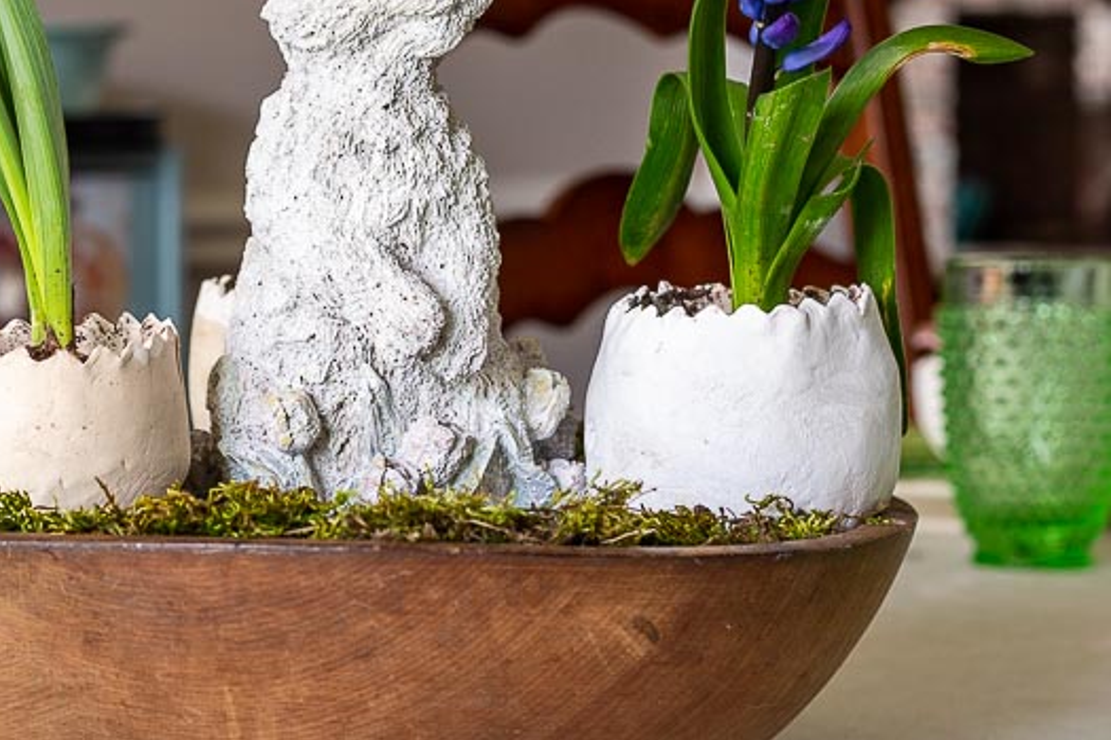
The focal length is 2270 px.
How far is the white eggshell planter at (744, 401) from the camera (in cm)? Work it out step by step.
Edges: (585, 401), (903, 401)
Physical span ≈ 8.5 cm
Span in pixels = 903 - 585 = 318 px
Depth = focal length × physical span / span in pixels = 2270 × 8.5 / 318 = 60.7 cm
